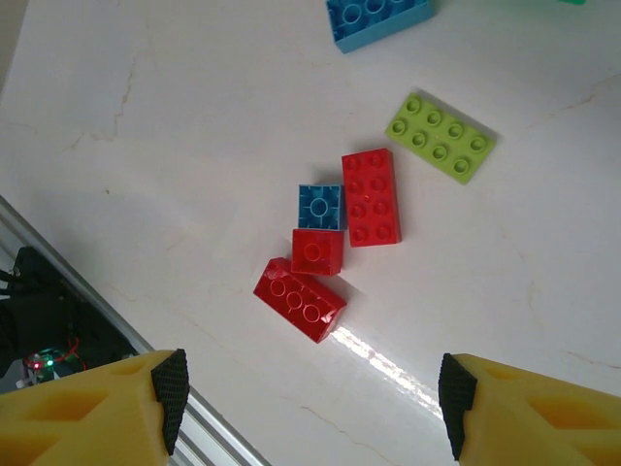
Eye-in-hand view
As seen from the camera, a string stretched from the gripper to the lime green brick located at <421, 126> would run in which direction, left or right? right
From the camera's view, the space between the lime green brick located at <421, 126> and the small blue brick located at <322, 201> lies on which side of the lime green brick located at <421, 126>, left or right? left
